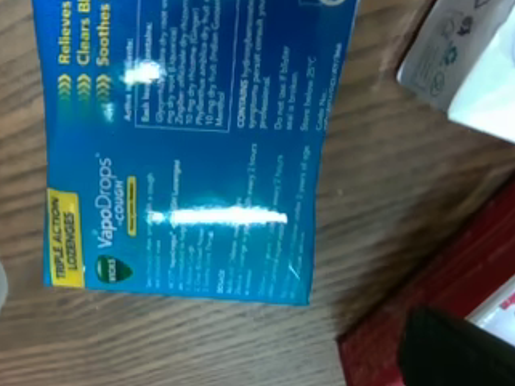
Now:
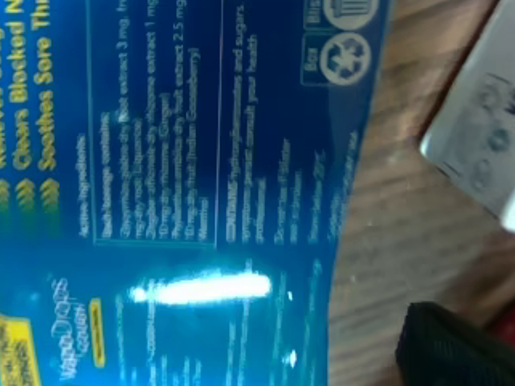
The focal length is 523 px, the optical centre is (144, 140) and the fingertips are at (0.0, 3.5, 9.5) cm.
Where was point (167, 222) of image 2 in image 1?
[192, 111]
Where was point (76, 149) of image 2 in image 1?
[125, 51]
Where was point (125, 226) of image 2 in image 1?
[160, 113]
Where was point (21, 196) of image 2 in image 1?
[80, 86]
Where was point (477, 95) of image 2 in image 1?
[439, 27]
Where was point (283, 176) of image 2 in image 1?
[283, 76]
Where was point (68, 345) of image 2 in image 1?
[106, 218]
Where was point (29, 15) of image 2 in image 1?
out of view
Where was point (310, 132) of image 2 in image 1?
[305, 41]
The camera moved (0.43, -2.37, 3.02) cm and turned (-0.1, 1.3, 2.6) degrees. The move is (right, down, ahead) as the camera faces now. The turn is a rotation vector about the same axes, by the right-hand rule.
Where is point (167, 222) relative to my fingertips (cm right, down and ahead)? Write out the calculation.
Match in image 1: (192, 111)
Lens distortion: small
Without the rotation = (192, 111) rotated by (0.1, -1.3, -2.6) degrees = (179, 108)
Disparity in y = 108 - 222 = -114 px
Pixels from centre = 108 - 140 = -32 px
Depth = (focal length * move down - pixels from centre * move ahead) / disparity = (523 * (-2.37) - (-32) * 3.02) / (-114) = (-1239.51 - (-96.64)) / (-114) = -1142.87 / (-114) = 10.0 cm
Right of the camera = (x - centre x) * depth / focal length = (167 - 144) * 10.0 / 523 = 0.4 cm
Down from the camera = (y - centre y) * depth / focal length = (222 - 140) * 10.0 / 523 = 1.6 cm
From the fingertips = (right, down, depth) - fingertips = (0.4, 1.6, 10.0) - (0.0, 3.5, 9.5) = (0.4, -1.9, 0.5) cm
Would closing now pinch that exact spot? maybe
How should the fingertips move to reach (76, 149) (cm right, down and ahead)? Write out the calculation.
Match in image 1: (125, 51)
Lens distortion: small
Without the rotation = (125, 51) rotated by (0.1, -1.3, -2.6) degrees = (109, 51)
Disparity in y = 51 - 149 = -98 px
Pixels from centre = 51 - 140 = -89 px
Depth = (focal length * move down - pixels from centre * move ahead) / disparity = (523 * (-2.37) - (-89) * 3.02) / (-98) = (-1239.51 - (-268.78)) / (-98) = -970.73 / (-98) = 9.9 cm
Right of the camera = (x - centre x) * depth / focal length = (76 - 144) * 9.9 / 523 = -1.3 cm
Down from the camera = (y - centre y) * depth / focal length = (149 - 140) * 9.9 / 523 = 0.2 cm
From the fingertips = (right, down, depth) - fingertips = (-1.3, 0.2, 9.9) - (0.0, 3.5, 9.5) = (-1.3, -3.3, 0.4) cm
Would closing now pinch that exact spot? no
